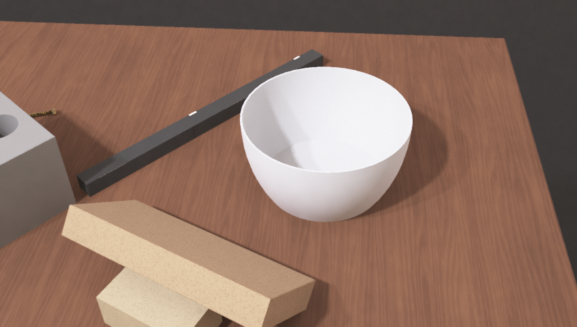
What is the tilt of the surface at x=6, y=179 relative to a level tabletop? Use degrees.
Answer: 90
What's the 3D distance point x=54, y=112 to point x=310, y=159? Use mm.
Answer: 260
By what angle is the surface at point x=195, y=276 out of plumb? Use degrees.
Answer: 38
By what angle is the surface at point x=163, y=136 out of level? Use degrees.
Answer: 0
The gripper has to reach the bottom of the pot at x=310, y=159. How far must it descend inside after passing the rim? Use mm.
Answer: 68
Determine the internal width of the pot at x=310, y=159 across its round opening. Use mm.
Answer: 135
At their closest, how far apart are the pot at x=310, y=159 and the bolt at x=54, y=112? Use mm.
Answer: 214
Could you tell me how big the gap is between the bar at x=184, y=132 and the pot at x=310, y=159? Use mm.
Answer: 62
